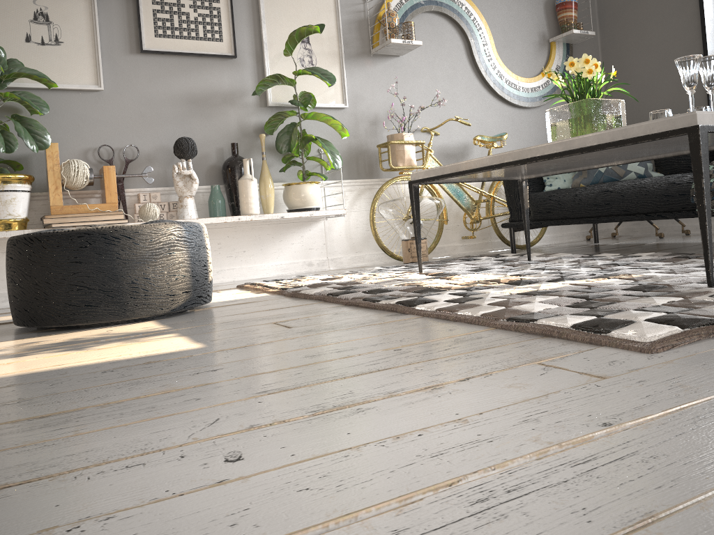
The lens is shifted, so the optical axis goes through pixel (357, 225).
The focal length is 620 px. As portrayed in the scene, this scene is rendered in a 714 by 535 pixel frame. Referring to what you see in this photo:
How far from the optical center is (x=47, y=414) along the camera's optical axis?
3.32 feet

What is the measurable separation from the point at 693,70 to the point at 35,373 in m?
2.10

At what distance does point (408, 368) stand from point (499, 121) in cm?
406

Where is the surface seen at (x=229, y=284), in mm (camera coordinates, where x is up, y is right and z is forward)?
(-342, -735, 3565)

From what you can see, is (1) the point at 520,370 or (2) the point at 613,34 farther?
(2) the point at 613,34

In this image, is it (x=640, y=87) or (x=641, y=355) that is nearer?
(x=641, y=355)

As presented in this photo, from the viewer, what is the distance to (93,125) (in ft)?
11.4

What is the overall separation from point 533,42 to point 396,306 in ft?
12.8

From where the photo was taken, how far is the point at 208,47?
379 cm

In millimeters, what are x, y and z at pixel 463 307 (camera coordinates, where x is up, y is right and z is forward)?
(-226, 292, 1692)

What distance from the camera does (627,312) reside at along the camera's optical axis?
1354 millimetres

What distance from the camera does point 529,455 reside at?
66 centimetres

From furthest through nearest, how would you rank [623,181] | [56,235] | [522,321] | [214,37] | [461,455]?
[214,37], [623,181], [56,235], [522,321], [461,455]

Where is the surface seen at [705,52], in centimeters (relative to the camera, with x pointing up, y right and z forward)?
(129, 260, 460)

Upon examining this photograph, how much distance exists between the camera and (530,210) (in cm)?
402

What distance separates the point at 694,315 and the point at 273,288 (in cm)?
195

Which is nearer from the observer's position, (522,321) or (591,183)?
(522,321)

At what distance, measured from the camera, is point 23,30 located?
332 cm

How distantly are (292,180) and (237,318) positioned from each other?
211cm

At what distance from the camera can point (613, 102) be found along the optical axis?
2402 millimetres

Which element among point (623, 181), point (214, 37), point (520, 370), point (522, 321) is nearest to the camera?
point (520, 370)

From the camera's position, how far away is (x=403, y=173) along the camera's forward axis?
418cm

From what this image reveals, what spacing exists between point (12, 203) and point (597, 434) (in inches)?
120
